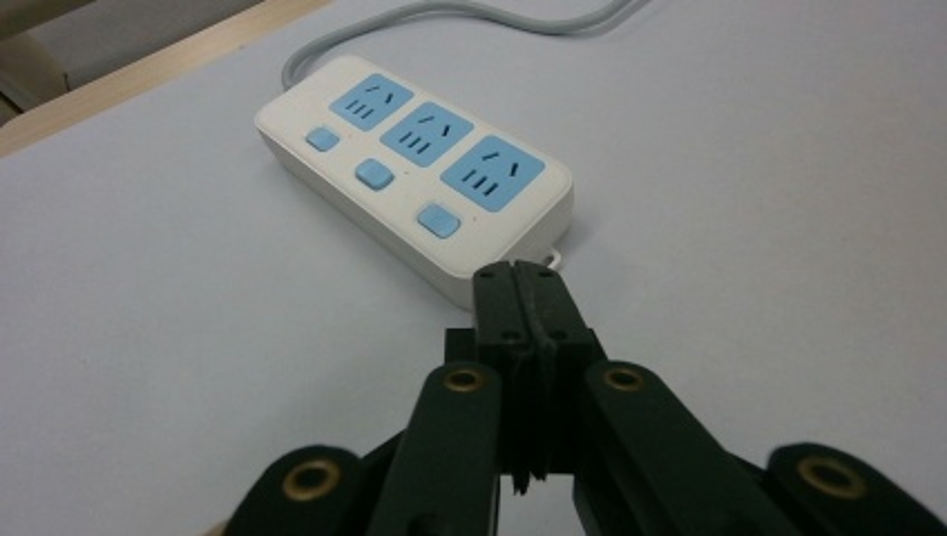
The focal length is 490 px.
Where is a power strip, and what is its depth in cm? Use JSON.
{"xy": [458, 195], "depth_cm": 20.6}
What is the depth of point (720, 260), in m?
0.208
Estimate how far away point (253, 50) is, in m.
0.350
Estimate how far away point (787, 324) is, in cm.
18.9
